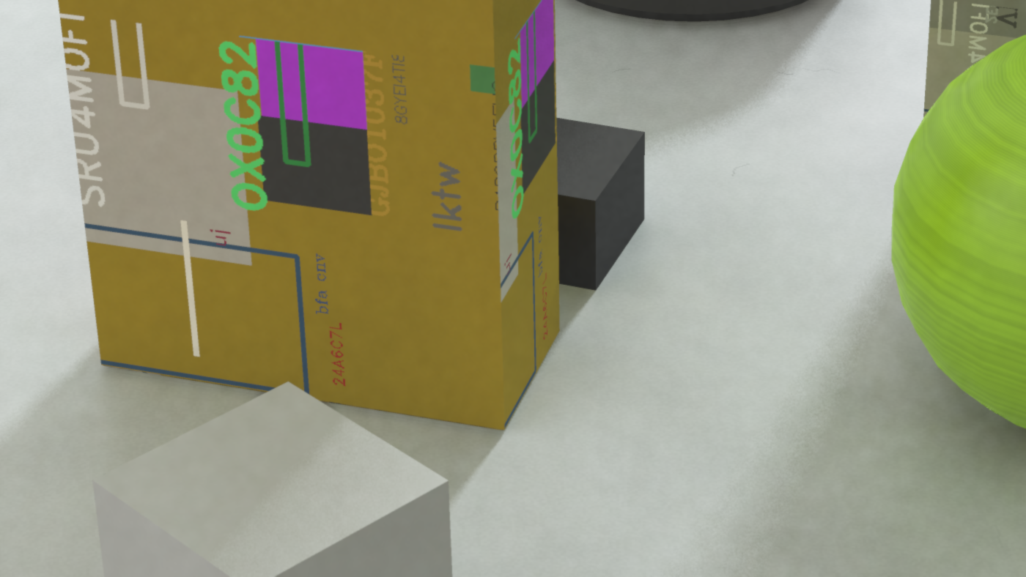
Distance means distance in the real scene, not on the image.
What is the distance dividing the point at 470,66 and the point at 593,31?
196 millimetres

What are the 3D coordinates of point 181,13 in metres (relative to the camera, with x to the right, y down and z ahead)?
(-0.062, -0.052, 0.520)

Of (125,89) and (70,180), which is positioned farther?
(70,180)

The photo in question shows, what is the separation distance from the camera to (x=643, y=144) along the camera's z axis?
1.992ft

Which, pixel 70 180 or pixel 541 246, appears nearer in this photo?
pixel 541 246

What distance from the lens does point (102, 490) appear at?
462 millimetres

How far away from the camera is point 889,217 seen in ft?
2.021

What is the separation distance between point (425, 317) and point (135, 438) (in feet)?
0.208

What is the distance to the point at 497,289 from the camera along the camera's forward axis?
0.530 m

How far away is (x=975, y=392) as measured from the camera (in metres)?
0.526

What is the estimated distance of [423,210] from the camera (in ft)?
1.725

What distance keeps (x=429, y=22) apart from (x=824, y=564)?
123 millimetres

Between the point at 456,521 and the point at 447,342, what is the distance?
38 mm

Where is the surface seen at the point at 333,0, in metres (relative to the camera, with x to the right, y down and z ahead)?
(-0.033, -0.053, 0.508)

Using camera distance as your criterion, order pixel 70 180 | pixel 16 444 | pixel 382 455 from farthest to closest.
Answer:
pixel 70 180
pixel 16 444
pixel 382 455

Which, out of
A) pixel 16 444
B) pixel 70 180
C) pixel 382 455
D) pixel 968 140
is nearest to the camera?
pixel 382 455

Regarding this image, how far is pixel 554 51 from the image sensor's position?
543 mm

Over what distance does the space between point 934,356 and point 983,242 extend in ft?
0.119

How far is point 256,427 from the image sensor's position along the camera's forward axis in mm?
476

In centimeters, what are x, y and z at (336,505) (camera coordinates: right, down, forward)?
(-2.9, 3.6, 45.6)

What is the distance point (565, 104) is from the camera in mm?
666

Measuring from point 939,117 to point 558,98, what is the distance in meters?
0.162

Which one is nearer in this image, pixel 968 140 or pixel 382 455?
pixel 382 455
